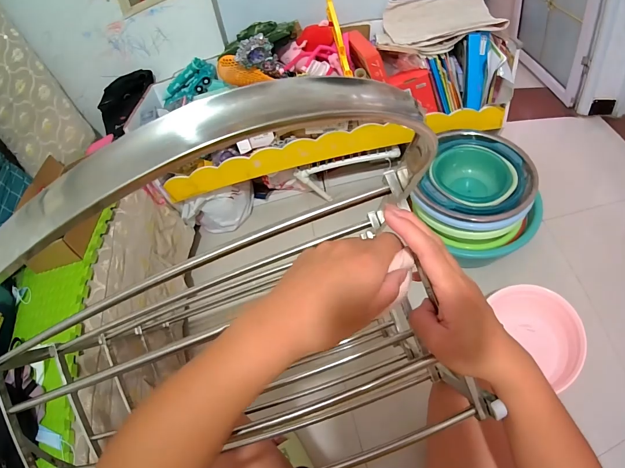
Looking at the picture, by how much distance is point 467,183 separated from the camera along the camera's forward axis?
1010 mm

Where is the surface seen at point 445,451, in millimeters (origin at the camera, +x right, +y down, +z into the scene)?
(164, 294, 387)

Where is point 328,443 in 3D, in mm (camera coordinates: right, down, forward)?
(18, 552, 830)

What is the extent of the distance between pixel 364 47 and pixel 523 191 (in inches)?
24.40

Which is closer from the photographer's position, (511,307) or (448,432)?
(448,432)

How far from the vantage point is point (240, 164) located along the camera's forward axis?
1.124 m

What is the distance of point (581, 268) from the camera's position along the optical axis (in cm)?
95.9

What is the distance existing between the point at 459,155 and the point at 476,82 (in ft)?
0.900

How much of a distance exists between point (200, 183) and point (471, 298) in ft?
3.517

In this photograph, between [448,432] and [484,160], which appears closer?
[448,432]

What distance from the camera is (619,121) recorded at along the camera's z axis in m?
1.470

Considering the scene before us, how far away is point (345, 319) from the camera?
240 mm

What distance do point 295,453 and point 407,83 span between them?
3.516 ft

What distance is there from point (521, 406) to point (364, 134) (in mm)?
1017

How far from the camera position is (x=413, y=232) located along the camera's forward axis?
0.858ft

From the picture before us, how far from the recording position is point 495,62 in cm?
87.5

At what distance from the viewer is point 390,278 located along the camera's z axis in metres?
0.274

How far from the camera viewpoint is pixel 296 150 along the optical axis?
1.098 meters

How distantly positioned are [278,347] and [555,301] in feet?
2.948

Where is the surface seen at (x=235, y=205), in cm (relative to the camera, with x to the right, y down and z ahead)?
(-29.3, -10.6, 131.9)
